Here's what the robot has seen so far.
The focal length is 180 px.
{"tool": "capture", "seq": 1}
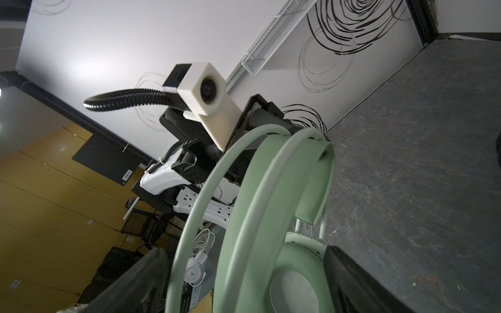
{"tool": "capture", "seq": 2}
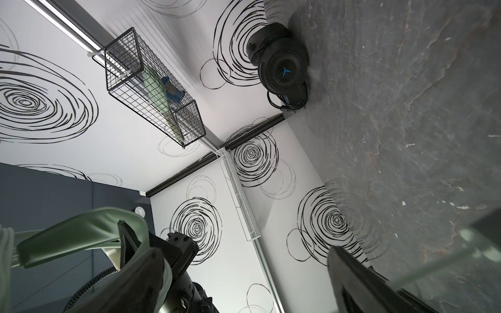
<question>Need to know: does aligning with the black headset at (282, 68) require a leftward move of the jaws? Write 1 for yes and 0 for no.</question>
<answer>0</answer>
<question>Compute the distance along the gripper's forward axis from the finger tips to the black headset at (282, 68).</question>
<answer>Approximately 317 millimetres</answer>
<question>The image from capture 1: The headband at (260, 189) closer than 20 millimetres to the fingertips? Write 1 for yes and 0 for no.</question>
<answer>0</answer>
